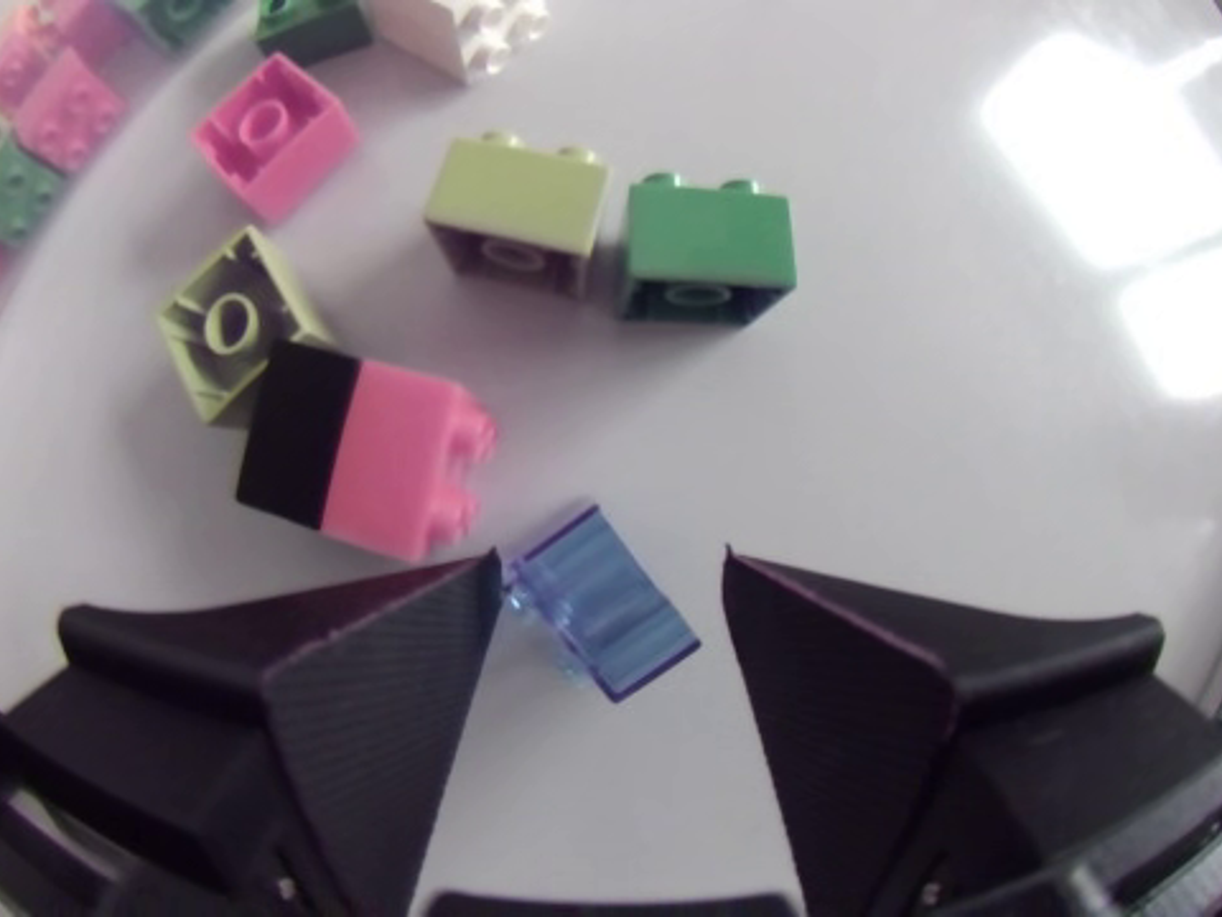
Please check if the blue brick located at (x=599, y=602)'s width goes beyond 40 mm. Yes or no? no
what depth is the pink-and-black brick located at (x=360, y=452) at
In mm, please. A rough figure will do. 93
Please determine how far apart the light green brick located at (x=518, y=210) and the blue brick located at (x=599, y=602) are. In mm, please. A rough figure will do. 70
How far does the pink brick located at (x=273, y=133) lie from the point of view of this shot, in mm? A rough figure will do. 107
